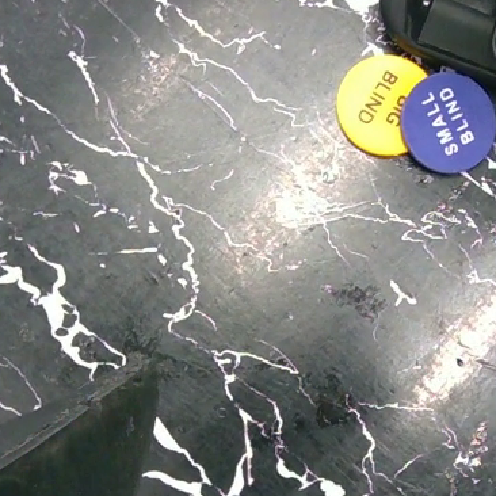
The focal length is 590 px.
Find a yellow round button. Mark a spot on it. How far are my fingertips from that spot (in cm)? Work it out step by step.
Where the fingertips would meet: at (328, 375), depth ~ 14.9 cm
Yellow round button: at (382, 79), depth ~ 28.1 cm
Ahead = object depth - fingertip depth = 28.1 - 14.9 = 13.2 cm
Right of the fingertips ~ 2.4 cm
Down from the fingertips ~ -12.6 cm
Straight-line distance = sqrt(ahead**2 + right**2 + down**2) = sqrt(13.2**2 + 2.4**2 + (-12.6)**2) = 18.4 cm
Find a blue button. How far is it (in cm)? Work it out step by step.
Location: (450, 113)
Edges: (414, 88), (483, 157)
Apparent span = sqrt((483 - 414)**2 + (157 - 88)**2) = 98 px
Real span ~ 4.6 cm
Depth = focal length * real span / apparent span = 590 * 4.6 / 98 = 27.7 cm
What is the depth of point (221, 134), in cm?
28.2
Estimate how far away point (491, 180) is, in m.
0.287
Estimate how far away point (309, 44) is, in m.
0.283
